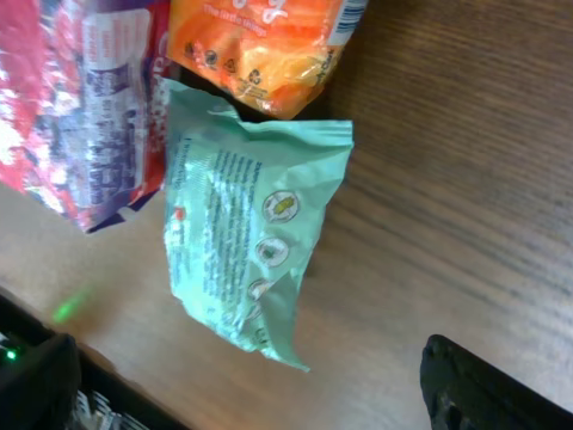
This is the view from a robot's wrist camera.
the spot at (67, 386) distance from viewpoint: 9cm
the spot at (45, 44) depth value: 11cm
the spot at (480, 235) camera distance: 15cm
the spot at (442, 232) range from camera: 15cm
